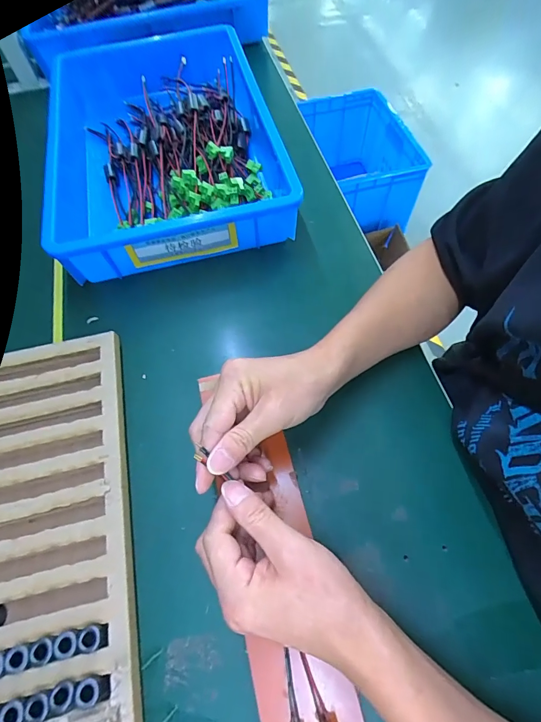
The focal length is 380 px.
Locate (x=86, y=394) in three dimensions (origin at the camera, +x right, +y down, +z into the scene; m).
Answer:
(-0.186, 0.034, 0.381)

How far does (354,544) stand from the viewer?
1.086ft

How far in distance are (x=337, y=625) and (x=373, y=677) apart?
0.111ft

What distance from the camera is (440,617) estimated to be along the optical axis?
0.300 m

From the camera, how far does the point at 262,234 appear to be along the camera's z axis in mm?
463

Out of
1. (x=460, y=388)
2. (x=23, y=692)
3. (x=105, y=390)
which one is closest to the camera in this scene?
(x=23, y=692)

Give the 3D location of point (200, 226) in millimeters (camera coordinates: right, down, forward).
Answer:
(-79, -151, 423)

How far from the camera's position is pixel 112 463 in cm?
34.6

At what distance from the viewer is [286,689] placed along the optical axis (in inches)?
10.88

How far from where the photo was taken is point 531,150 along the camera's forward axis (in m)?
0.292

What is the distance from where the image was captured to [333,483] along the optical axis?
35.5 centimetres

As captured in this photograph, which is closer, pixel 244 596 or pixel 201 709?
pixel 244 596

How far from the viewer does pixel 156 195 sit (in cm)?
52.6

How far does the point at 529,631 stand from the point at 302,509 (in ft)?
0.640

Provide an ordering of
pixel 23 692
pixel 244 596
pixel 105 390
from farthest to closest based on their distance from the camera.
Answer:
1. pixel 105 390
2. pixel 23 692
3. pixel 244 596

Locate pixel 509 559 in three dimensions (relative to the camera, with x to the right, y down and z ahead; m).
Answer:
(0.201, 0.167, 0.317)

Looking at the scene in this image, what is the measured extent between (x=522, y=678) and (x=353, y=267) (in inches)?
16.70

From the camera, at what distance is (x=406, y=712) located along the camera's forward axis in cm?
22.0

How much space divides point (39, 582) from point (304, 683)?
0.223 meters

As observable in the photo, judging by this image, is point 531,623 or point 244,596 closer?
point 244,596

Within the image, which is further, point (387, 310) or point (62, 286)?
point (62, 286)

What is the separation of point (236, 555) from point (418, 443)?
20.9cm

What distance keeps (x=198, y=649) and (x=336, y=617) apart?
0.460ft
